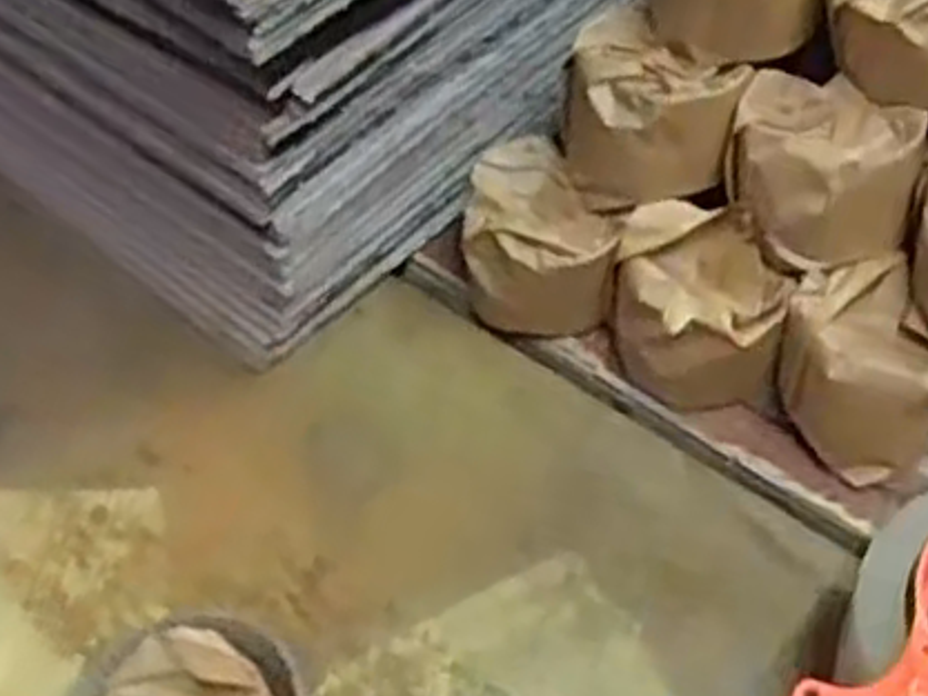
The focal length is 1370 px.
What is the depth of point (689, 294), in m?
0.58
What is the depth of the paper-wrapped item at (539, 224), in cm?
64.1
